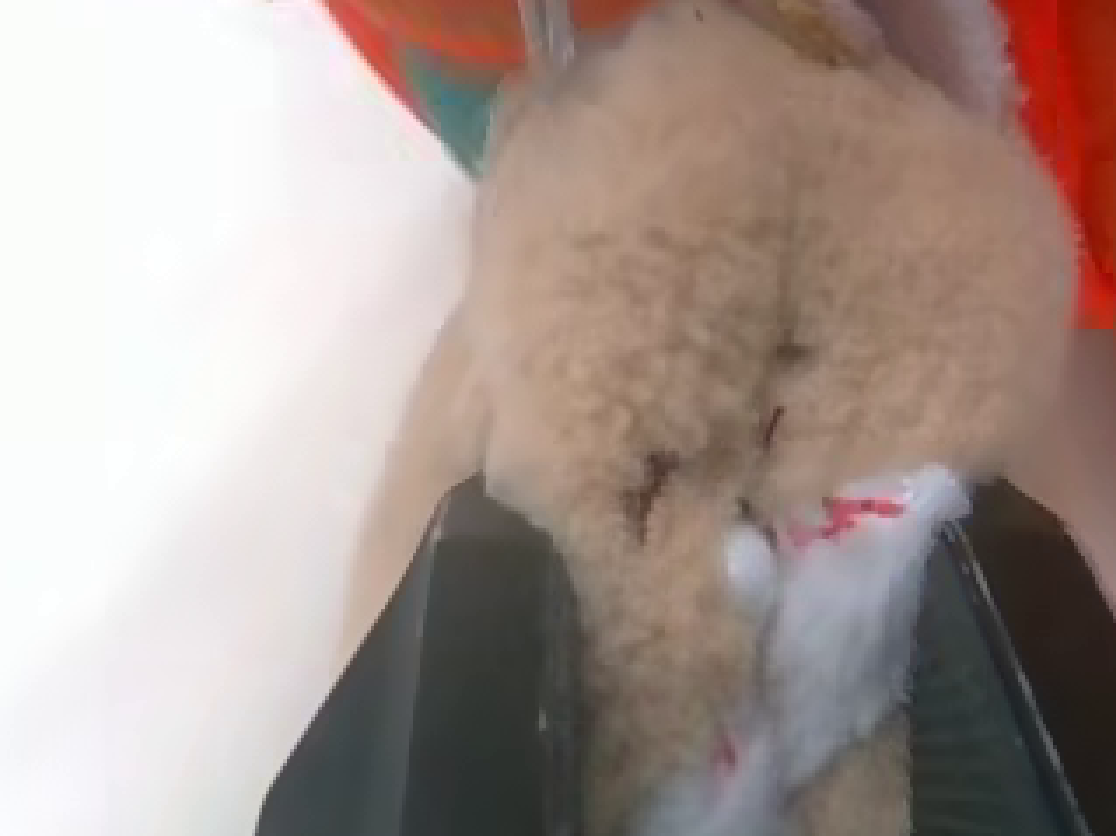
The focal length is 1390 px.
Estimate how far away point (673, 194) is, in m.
0.083
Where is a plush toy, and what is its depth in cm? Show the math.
Pixel: (746, 424)
Endpoints: (406, 420), (929, 550)
Size in pixels = sqrt((929 - 406)^2 + (550 - 420)^2) = 539 px
Physical size: about 3.5 cm
Depth = focal length * physical size / size in pixels = 1390 * 3.5 / 539 = 9.0 cm
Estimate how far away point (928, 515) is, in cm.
7.9
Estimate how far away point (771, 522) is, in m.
0.081
